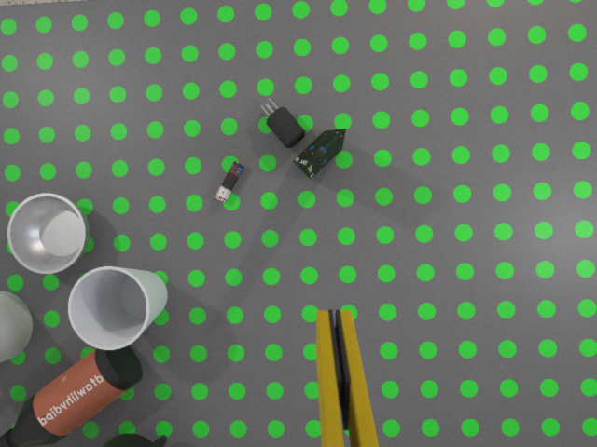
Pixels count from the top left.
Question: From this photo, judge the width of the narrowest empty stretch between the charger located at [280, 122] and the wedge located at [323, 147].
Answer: 1.1 cm

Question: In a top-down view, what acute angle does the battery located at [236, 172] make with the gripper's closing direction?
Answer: 62°

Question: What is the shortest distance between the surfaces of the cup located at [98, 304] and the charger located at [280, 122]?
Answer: 21.8 cm

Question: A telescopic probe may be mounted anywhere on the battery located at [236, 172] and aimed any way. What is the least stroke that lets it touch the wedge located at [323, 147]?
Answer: 5.8 cm

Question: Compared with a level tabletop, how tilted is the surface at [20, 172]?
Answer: 0°

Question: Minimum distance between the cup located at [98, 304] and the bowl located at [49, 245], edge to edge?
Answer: 4.3 cm

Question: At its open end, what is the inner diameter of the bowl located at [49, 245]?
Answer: 8.7 cm

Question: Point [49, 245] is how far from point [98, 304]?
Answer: 11.3 cm

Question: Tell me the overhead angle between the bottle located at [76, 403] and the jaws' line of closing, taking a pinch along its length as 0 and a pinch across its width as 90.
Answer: 37°

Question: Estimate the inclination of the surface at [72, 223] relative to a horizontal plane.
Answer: 0°

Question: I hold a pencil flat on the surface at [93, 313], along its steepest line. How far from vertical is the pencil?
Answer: 8°

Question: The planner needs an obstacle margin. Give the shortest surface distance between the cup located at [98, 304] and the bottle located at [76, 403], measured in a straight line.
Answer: 1.9 cm

